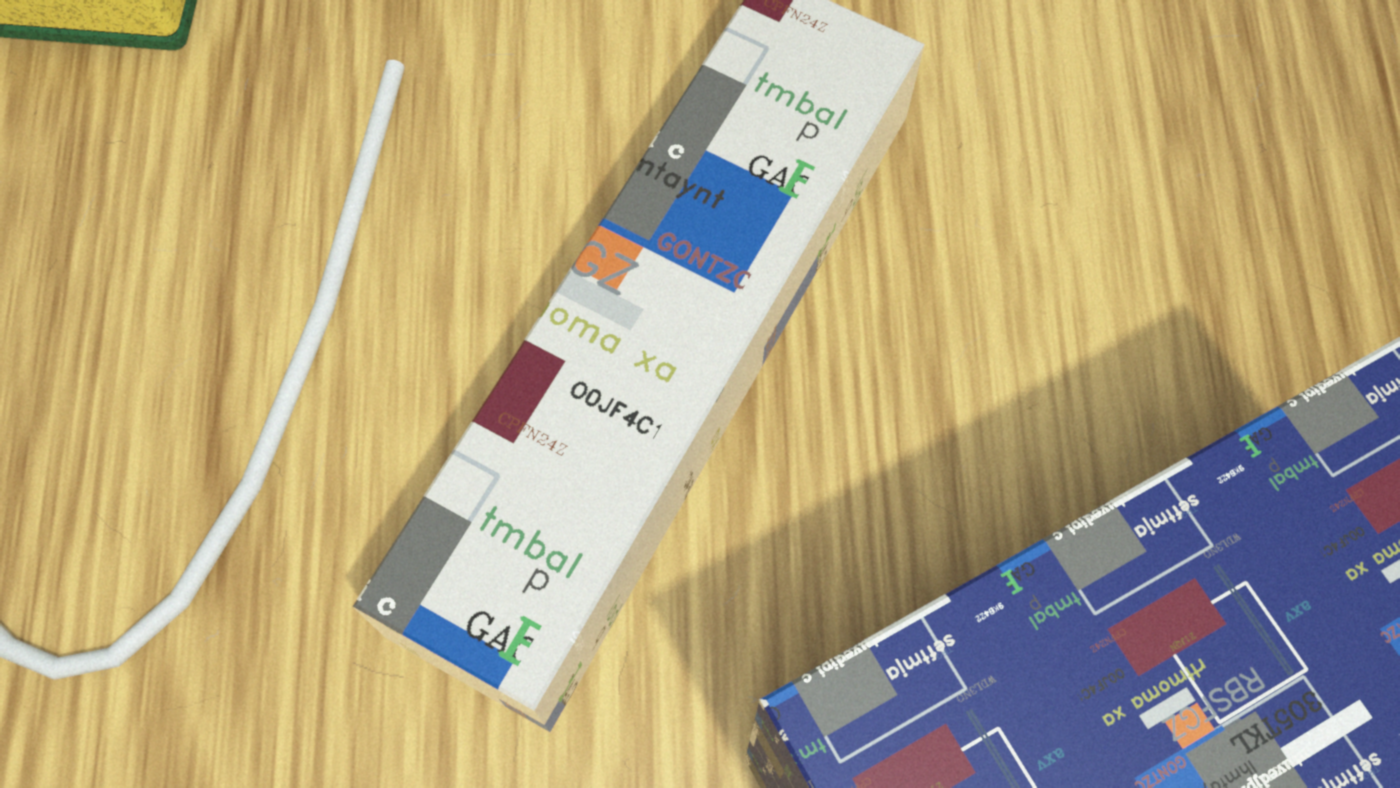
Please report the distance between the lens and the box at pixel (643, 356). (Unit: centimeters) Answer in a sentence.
It's 32.7 cm away.
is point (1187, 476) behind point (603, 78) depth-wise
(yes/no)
No.
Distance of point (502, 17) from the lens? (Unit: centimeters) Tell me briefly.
Maybe 40.1 cm.
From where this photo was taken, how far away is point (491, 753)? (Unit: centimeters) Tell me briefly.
About 33.1 cm.
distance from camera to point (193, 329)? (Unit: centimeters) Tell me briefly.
36.8 cm or so.
